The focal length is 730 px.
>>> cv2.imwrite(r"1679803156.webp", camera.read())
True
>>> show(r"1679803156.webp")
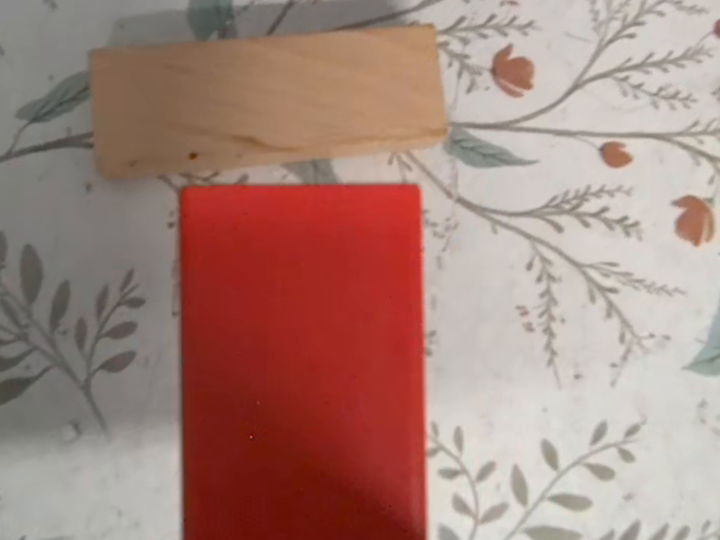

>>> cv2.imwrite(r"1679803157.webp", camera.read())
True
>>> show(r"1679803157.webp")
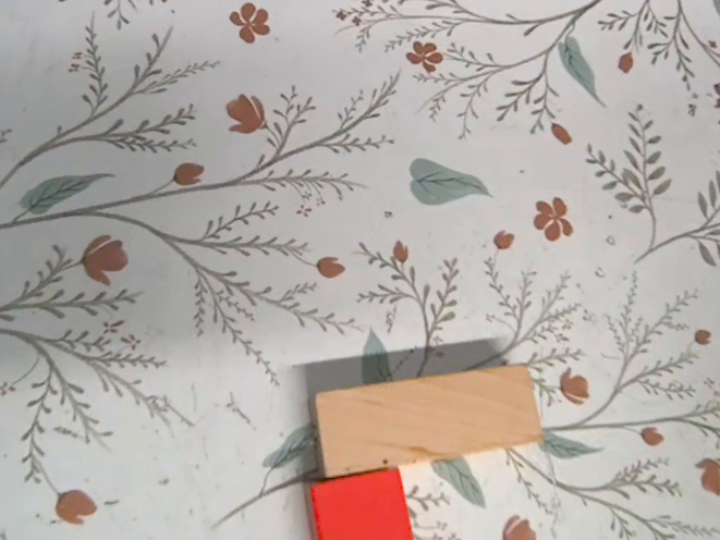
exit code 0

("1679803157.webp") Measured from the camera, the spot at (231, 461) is 24.5 centimetres away.
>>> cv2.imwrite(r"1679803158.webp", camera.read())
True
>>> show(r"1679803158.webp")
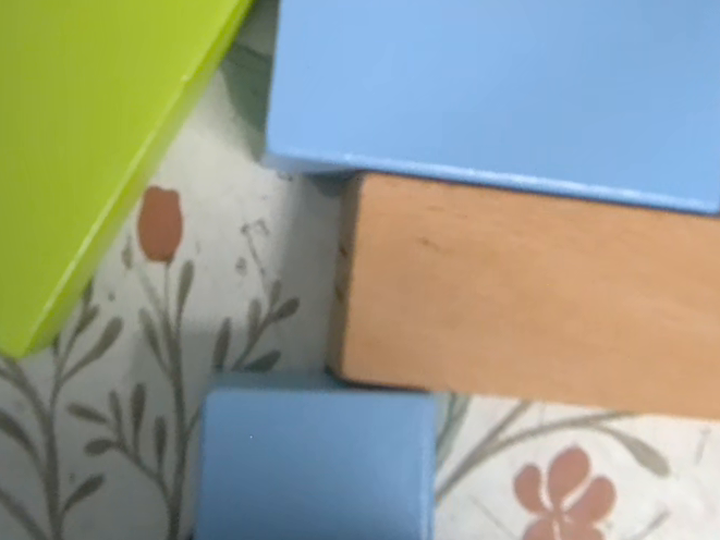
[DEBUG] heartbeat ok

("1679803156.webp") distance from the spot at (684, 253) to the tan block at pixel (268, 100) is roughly 10.7 centimetres
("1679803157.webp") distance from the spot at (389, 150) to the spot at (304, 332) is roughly 7.6 centimetres
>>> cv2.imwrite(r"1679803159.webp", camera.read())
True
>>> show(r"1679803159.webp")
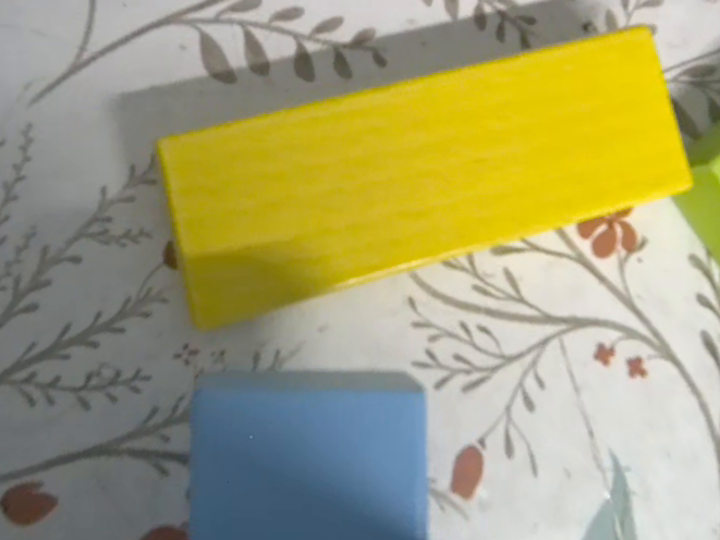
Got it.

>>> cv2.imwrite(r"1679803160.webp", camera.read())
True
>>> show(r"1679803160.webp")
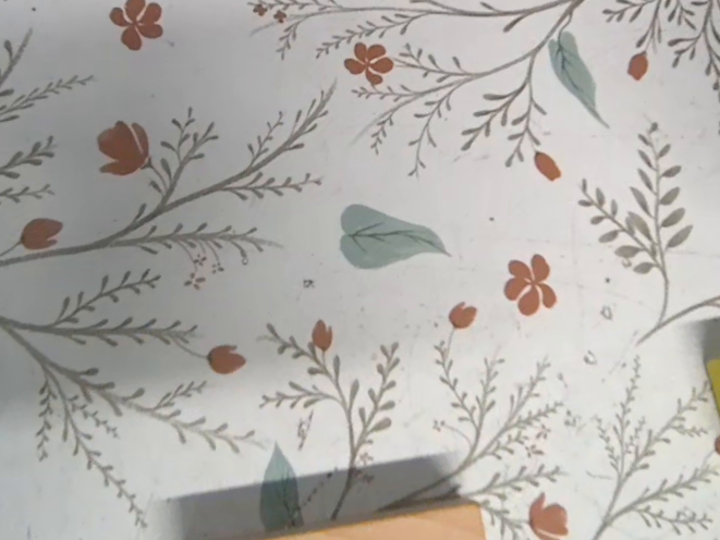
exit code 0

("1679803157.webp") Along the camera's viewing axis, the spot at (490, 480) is 26.4 centimetres out.
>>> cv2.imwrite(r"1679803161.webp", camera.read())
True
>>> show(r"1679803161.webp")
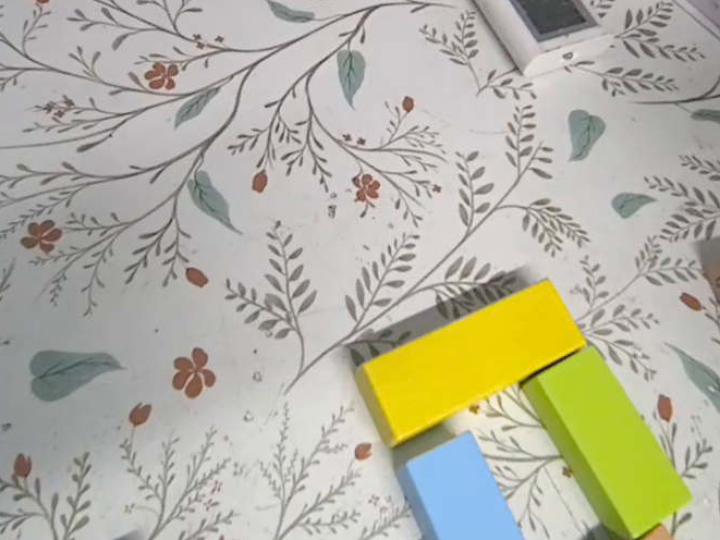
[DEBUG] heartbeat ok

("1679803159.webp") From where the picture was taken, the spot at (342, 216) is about 11.8 centimetres away.
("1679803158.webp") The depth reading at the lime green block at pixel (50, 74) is 8.5 centimetres.
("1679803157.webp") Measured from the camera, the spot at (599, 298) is 29.3 centimetres away.
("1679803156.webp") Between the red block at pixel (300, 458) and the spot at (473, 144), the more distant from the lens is the spot at (473, 144).
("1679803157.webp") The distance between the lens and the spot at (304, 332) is 26.2 centimetres.
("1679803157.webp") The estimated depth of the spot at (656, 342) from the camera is 29.4 centimetres.
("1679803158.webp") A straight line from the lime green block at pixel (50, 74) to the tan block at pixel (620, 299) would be 7.6 centimetres long.
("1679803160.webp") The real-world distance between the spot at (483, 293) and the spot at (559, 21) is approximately 9.4 centimetres.
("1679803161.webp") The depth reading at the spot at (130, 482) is 26.3 centimetres.
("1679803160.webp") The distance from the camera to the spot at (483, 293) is 22.5 centimetres.
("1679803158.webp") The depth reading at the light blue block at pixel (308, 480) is 9.1 centimetres.
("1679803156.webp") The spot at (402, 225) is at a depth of 8.8 centimetres.
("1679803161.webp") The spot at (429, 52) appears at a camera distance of 36.7 centimetres.
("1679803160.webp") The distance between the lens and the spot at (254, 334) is 20.9 centimetres.
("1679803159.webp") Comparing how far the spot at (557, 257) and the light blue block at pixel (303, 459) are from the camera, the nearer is the light blue block at pixel (303, 459).
